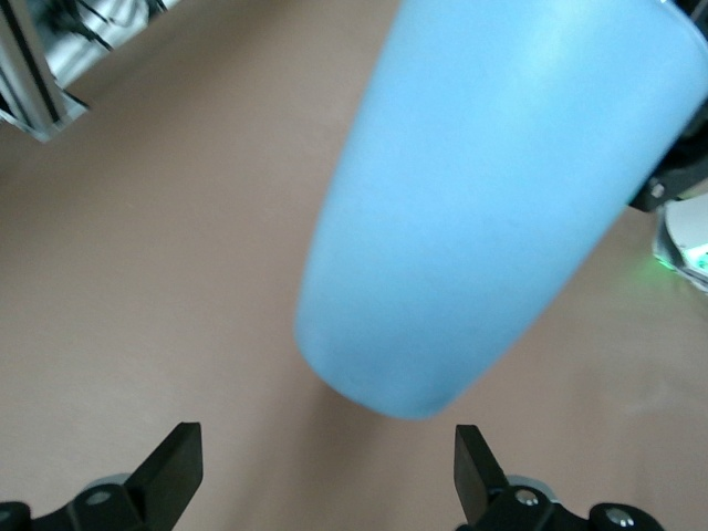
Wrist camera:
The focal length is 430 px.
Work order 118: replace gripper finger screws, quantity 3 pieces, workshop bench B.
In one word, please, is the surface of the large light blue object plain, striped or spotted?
Plain

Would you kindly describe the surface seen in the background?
It is a smooth, plain surface in a brownish beige colour.

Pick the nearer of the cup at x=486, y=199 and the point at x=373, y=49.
The cup at x=486, y=199 is closer to the camera.

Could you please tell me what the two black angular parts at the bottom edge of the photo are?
They appear to be the fingers of the gripper that the camera is mounted on.

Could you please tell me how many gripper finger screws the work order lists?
3 pieces

